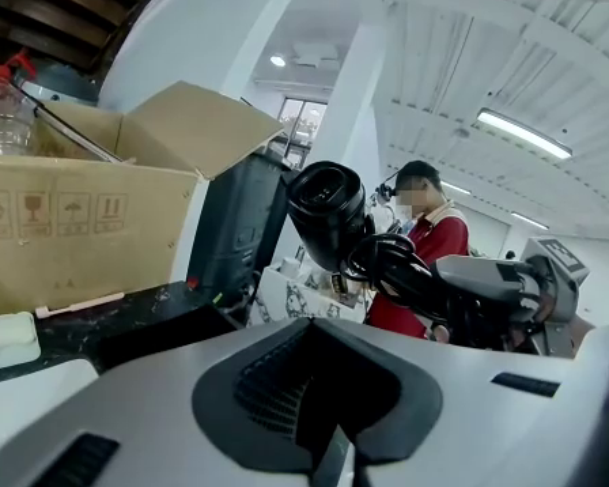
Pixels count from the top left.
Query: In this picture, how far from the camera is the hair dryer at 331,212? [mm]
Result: 167 millimetres
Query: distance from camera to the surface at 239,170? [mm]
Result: 889 millimetres
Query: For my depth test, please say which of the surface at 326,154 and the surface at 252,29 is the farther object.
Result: the surface at 326,154
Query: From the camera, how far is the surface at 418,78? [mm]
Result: 1689 millimetres
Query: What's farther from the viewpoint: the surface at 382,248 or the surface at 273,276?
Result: the surface at 273,276
